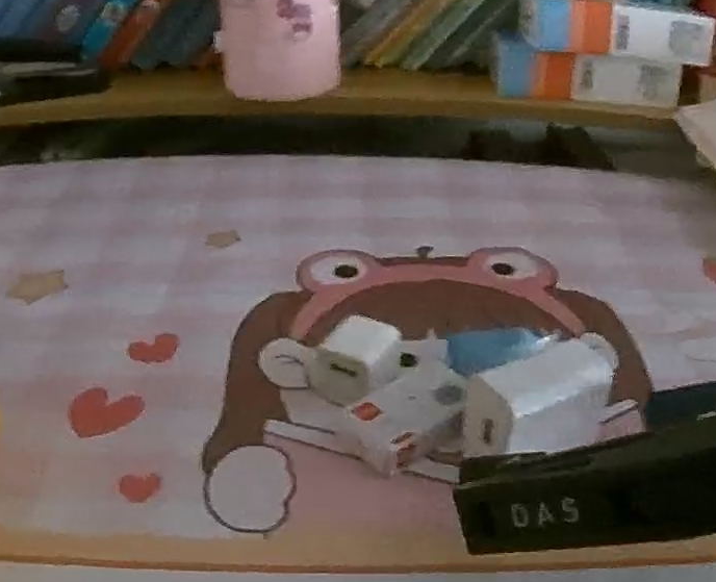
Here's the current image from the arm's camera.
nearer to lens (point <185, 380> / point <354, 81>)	Point <185, 380>
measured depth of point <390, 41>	610 mm
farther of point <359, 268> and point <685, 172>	Point <685, 172>
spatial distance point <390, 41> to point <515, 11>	104 mm
